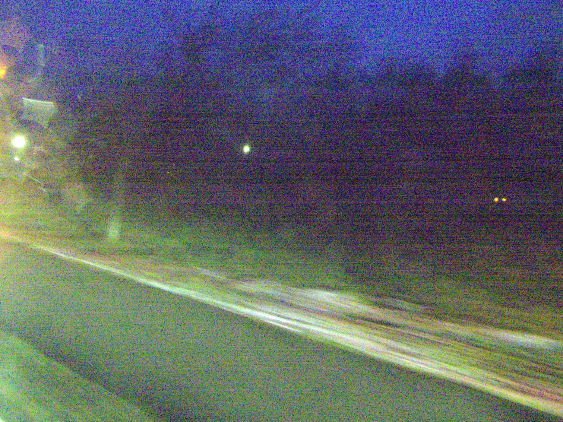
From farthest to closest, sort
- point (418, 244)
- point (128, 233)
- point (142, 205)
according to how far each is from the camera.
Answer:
1. point (142, 205)
2. point (128, 233)
3. point (418, 244)

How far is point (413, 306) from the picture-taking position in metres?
7.61

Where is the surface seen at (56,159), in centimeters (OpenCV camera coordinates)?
(-1428, -310, 2305)

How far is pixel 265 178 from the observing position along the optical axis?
14.6 metres

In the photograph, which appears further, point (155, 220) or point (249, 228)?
point (155, 220)

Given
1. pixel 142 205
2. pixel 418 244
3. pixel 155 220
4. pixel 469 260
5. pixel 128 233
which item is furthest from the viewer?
pixel 142 205

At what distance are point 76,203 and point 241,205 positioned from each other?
8.15 meters

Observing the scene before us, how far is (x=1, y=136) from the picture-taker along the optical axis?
60.2 ft

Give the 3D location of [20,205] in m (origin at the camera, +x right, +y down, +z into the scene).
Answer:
(-12.81, -0.28, 17.82)

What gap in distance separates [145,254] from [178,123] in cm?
1016

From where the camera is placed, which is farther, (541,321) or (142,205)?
(142,205)

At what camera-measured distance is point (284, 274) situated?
9229 millimetres

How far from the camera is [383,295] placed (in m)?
8.35

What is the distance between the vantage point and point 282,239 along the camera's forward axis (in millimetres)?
11345

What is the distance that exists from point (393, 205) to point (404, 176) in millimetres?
2087

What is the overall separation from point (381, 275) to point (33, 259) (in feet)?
24.8

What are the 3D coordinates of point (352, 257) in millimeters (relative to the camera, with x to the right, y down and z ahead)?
(1926, 1229, 10057)

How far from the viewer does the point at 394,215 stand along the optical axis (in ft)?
37.0

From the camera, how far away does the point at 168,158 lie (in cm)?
1610

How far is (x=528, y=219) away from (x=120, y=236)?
12605 millimetres

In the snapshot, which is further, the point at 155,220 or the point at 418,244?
the point at 155,220

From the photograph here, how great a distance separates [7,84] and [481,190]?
20954mm

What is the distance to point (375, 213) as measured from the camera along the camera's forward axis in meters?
11.7
